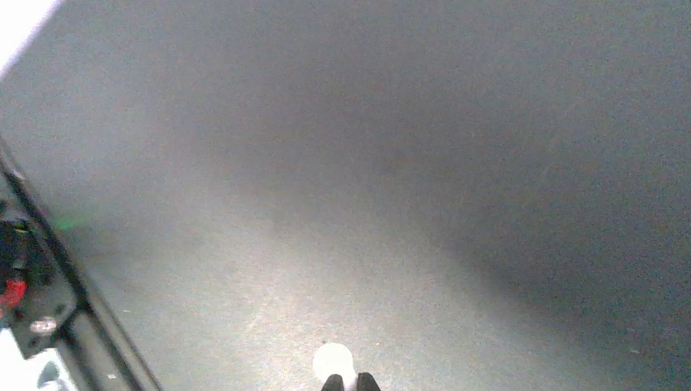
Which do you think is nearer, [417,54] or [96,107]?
[417,54]

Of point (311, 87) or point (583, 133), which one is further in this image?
point (311, 87)

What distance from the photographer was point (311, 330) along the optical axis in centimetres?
23.2

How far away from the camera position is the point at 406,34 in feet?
0.857

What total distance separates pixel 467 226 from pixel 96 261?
0.308 meters

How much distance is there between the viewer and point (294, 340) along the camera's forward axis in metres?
0.234

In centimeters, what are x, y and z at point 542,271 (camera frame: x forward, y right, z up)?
(19.8, 11.4, -4.2)

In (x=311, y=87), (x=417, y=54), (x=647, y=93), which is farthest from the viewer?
(x=311, y=87)

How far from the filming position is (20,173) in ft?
1.207

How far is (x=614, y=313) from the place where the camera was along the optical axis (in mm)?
183

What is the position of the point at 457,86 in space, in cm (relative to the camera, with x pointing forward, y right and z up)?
(23.9, 7.9, 7.5)

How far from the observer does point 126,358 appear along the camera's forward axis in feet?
0.889

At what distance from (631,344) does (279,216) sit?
0.719 feet

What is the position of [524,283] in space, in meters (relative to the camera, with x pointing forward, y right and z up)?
(0.200, 0.104, -0.049)

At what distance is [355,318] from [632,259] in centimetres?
15.8

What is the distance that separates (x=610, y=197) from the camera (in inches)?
7.70

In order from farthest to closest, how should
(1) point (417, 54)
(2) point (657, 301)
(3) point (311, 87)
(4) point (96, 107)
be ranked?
(4) point (96, 107)
(3) point (311, 87)
(1) point (417, 54)
(2) point (657, 301)

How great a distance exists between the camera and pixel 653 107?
0.653ft

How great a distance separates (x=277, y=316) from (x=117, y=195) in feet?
0.636

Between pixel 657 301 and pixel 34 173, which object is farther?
pixel 34 173

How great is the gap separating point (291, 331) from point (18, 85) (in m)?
0.444

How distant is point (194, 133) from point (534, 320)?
28.8 centimetres

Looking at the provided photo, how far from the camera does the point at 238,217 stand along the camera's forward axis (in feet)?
0.888
